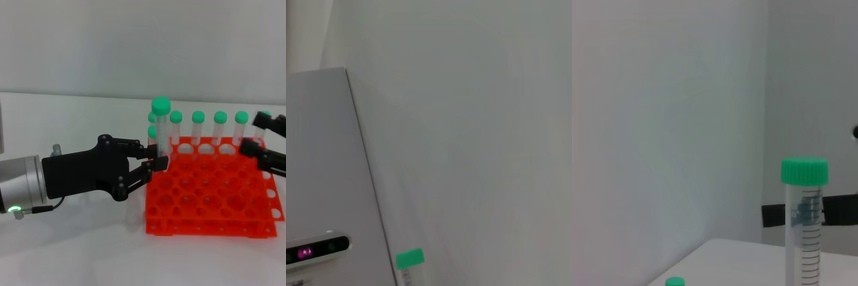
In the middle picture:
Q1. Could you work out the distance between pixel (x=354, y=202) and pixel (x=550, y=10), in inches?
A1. 40.1 inches

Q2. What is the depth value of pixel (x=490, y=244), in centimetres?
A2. 74.6 centimetres

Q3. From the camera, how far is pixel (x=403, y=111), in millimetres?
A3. 1029 millimetres

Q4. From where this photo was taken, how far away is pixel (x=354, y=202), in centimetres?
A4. 133.3 centimetres

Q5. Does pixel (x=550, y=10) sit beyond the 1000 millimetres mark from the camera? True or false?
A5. false

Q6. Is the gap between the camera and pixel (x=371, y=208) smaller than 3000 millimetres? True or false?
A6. true

